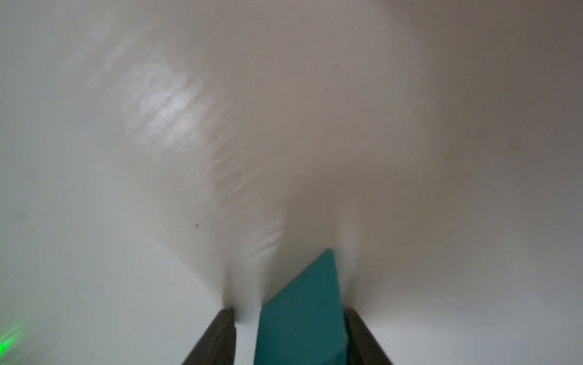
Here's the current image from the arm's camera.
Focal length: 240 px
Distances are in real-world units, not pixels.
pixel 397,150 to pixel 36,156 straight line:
9.6 centimetres
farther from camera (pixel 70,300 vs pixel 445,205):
pixel 70,300
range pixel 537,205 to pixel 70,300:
16.5 centimetres
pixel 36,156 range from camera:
6.4 centimetres
